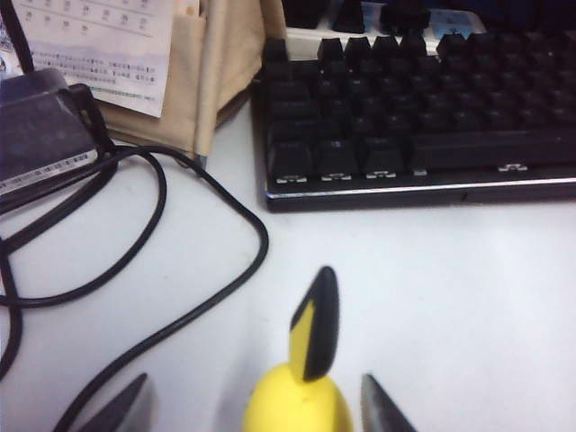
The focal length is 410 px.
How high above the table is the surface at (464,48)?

4.4 cm

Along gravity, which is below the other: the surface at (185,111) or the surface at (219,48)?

the surface at (185,111)

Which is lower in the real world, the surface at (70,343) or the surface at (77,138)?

the surface at (70,343)

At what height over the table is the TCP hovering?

5.9 cm

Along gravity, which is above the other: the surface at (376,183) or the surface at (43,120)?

the surface at (43,120)

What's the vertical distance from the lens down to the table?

15.2 cm

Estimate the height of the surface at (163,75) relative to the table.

4.7 cm

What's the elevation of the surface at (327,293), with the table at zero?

7.3 cm

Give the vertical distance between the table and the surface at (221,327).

0.0 cm

